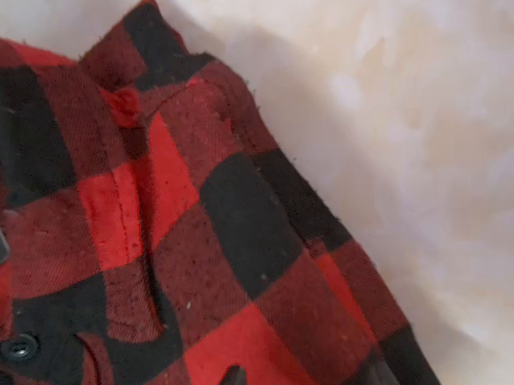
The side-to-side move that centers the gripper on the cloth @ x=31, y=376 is 113 mm to the left.
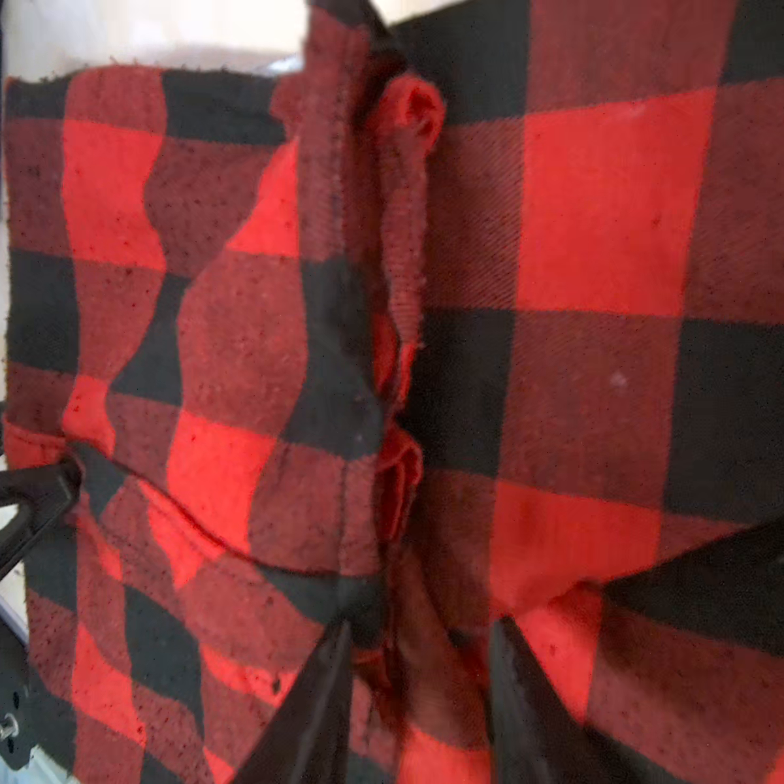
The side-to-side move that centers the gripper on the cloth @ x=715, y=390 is 59 mm to the right.
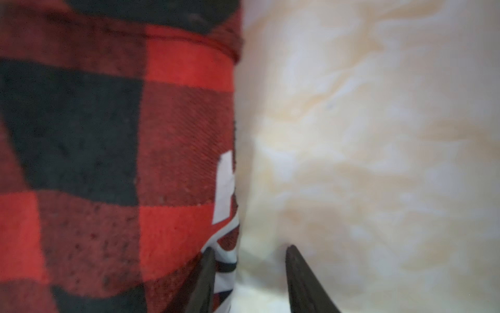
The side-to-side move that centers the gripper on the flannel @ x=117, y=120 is 44 mm to the left.
